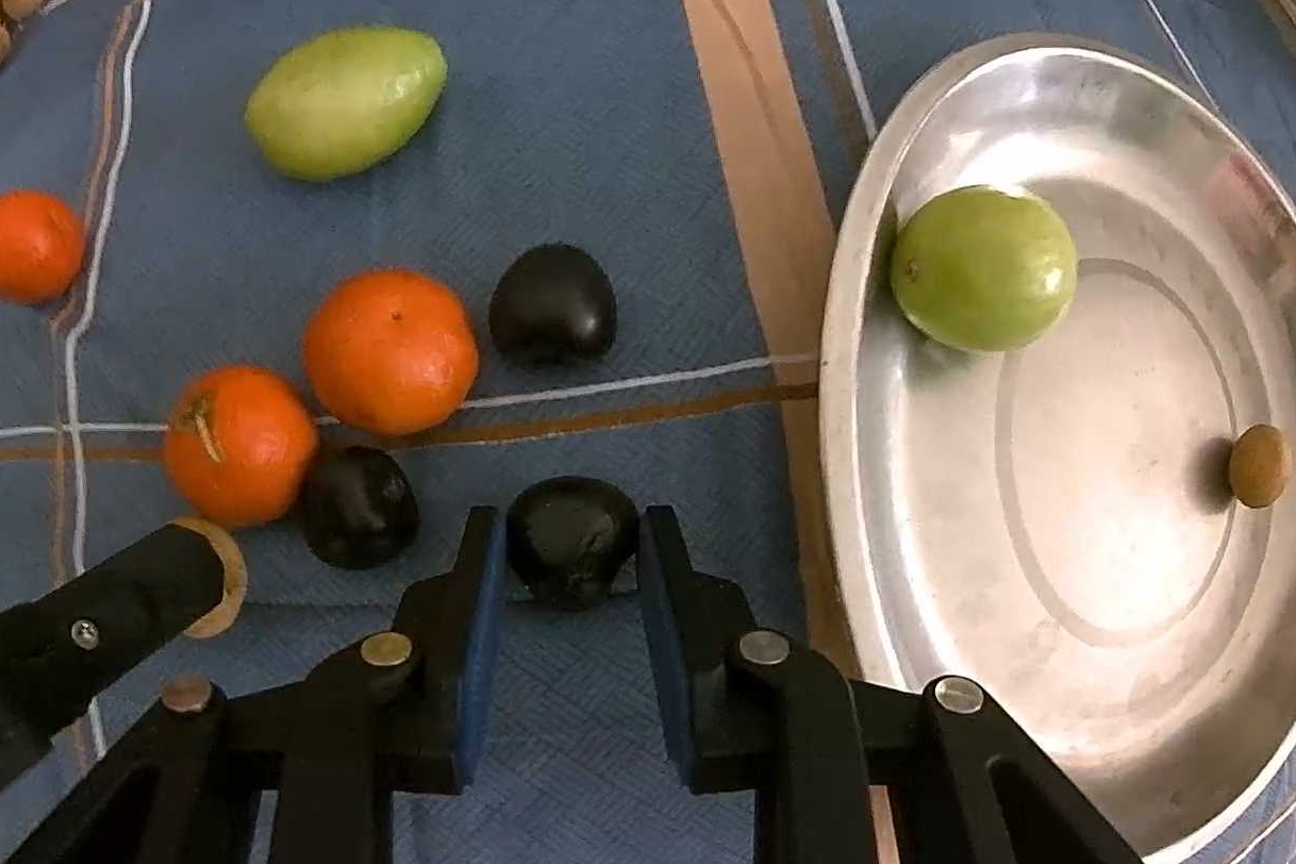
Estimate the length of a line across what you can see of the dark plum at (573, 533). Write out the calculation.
Real size ≈ 2.6 cm
Edge pixels: (573, 477), (573, 610)
Size in pixels = 610 − 477 = 133 px
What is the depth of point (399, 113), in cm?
14.9
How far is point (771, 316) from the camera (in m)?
0.147
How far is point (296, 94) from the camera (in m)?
0.140
